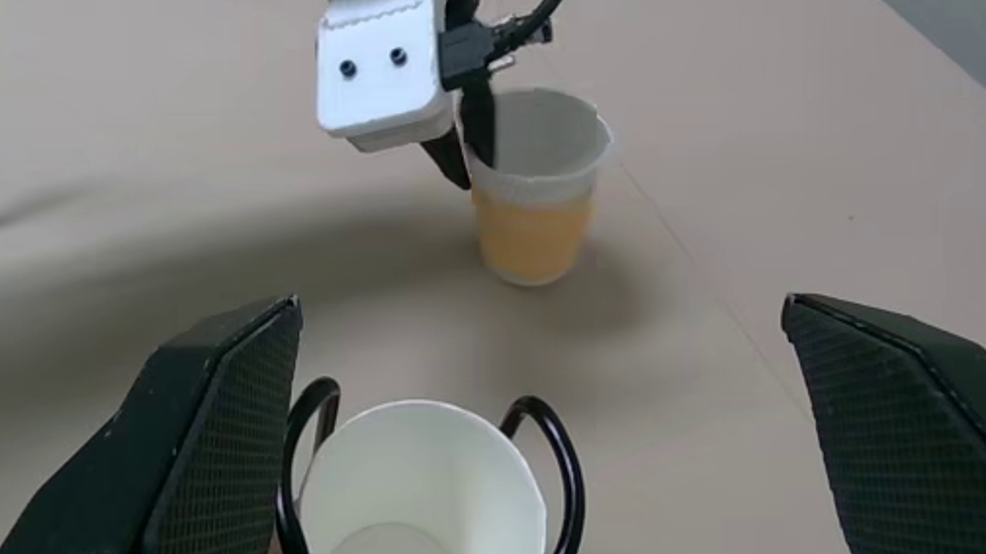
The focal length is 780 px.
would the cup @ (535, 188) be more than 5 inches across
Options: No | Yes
No
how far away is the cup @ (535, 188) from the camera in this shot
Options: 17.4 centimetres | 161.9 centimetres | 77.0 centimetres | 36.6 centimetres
36.6 centimetres
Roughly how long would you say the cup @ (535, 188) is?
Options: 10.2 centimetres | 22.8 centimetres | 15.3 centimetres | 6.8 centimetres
10.2 centimetres
